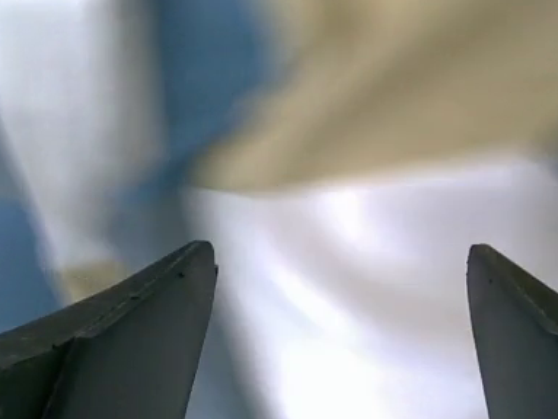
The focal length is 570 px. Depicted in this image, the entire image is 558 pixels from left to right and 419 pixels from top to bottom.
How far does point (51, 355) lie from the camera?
83mm

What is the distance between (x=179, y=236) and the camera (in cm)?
28.7

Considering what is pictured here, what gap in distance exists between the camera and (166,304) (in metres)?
0.12

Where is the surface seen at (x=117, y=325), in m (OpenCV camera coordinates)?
(-0.026, 0.019, 0.098)

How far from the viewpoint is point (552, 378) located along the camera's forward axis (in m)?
0.08

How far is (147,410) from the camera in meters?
0.11

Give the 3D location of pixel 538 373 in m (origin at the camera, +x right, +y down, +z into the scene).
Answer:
(0.041, 0.026, 0.088)

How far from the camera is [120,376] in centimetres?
10.0

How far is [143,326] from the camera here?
109 millimetres

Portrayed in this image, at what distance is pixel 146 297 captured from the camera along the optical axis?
0.11 metres

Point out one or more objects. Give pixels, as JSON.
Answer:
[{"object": "checked fabric", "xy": [392, 56]}]

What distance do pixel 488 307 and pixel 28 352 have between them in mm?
89
